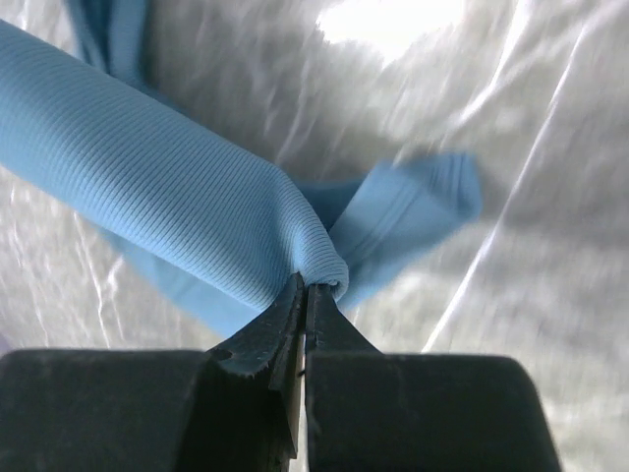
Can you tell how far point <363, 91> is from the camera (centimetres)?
Roughly 15.9cm from the viewpoint.
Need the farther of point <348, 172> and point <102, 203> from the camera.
It's point <348, 172>.
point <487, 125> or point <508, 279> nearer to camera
Going with point <487, 125>.
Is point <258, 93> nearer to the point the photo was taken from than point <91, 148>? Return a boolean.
False
